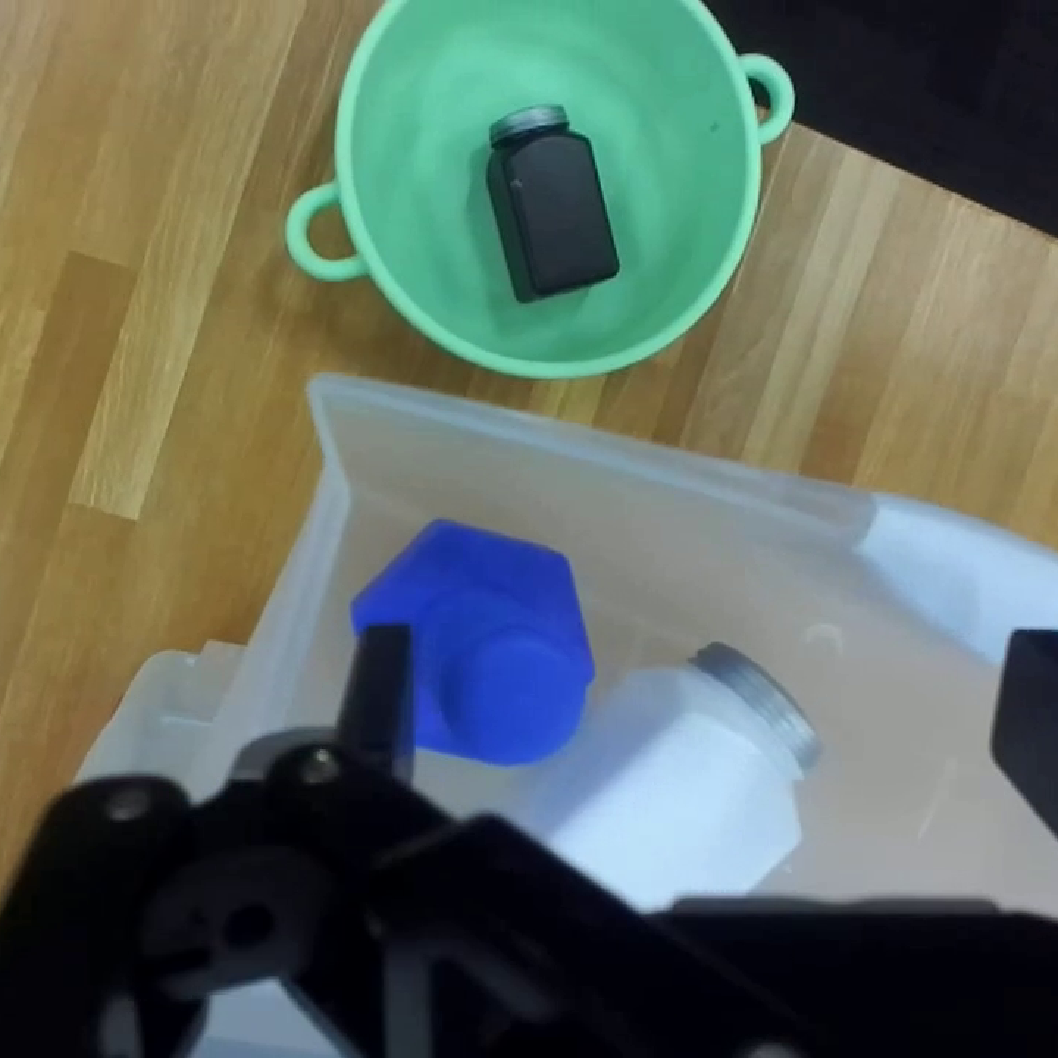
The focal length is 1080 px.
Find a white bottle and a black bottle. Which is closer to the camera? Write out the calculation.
White bottle: pixel (666, 800), depth ≈ 19.2 cm
Black bottle: pixel (554, 212), depth ≈ 40.5 cm
Compare the depths: 19.2 < 40.5
Closer: white bottle
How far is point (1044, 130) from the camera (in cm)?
134.7
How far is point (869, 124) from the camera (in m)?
1.30
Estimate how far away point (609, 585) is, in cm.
22.7
